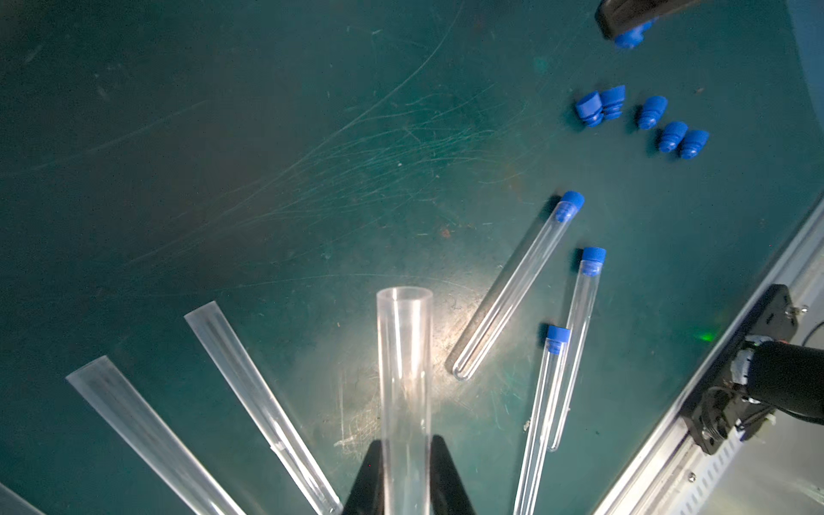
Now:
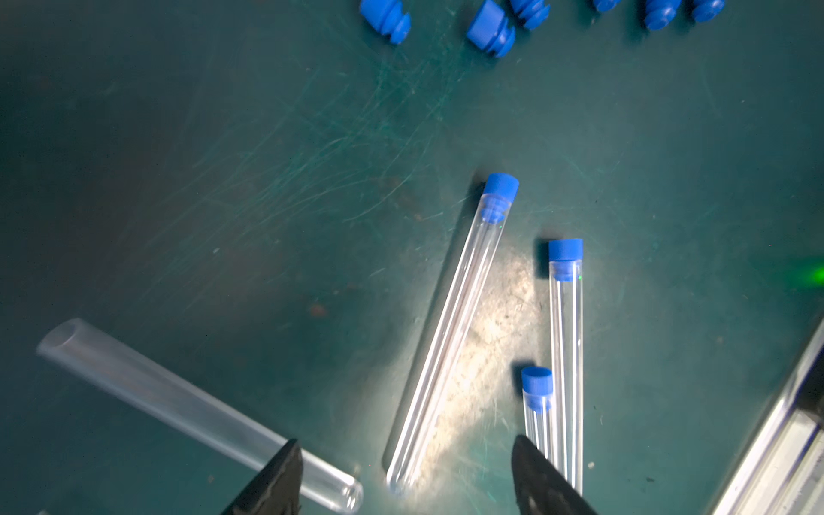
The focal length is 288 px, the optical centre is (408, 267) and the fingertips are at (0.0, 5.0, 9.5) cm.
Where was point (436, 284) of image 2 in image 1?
[516, 248]
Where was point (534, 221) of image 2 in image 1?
[578, 232]
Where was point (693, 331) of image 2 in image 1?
[640, 341]
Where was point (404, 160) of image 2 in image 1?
[522, 161]
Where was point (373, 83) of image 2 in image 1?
[520, 107]
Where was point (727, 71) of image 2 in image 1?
[688, 192]
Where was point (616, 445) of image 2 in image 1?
[586, 400]
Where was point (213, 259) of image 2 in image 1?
[396, 169]
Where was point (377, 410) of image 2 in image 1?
[456, 317]
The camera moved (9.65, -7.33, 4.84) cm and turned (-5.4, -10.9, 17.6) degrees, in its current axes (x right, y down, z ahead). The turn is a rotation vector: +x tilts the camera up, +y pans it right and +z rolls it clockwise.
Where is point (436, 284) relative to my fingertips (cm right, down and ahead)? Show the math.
Match in image 1: (516, 248)
Lens distortion: small
With the camera's turn undone = (516, 248) rotated by (5.4, 10.9, -17.6) degrees = (569, 173)
Disparity in x = 569 - 436 = 133 px
Pixels from centre = 569 - 408 = 161 px
Depth = (focal length * move right - pixels from centre * move ahead) / disparity = (288 * 9.65 - 161 * 4.84) / 133 = (2779.2 - 779.24) / 133 = 1999.96 / 133 = 15.0 cm
Right of the camera = (x - centre x) * depth / focal length = (436 - 408) * 15.0 / 288 = 1.5 cm
Down from the camera = (y - centre y) * depth / focal length = (284 - 267) * 15.0 / 288 = 0.9 cm
Offset = (right, down, depth) - fingertips = (1.5, 0.9, 15.0) - (0.0, 5.0, 9.5) = (1.5, -4.1, 5.5) cm
Between the fingers? no
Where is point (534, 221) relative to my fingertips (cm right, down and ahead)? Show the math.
Match in image 1: (578, 232)
Lens distortion: small
With the camera's turn undone = (578, 232) rotated by (5.4, 10.9, -17.6) degrees = (640, 129)
Disparity in x = 640 - 534 = 106 px
Pixels from centre = 640 - 408 = 232 px
Depth = (focal length * move right - pixels from centre * move ahead) / disparity = (288 * 9.65 - 232 * 4.84) / 106 = (2779.2 - 1122.88) / 106 = 1656.32 / 106 = 15.6 cm
Right of the camera: about 6.9 cm
Down from the camera: about -2.3 cm
Offset = (right, down, depth) - fingertips = (6.9, -2.3, 15.6) - (0.0, 5.0, 9.5) = (6.9, -7.3, 6.1) cm
Between the fingers? no
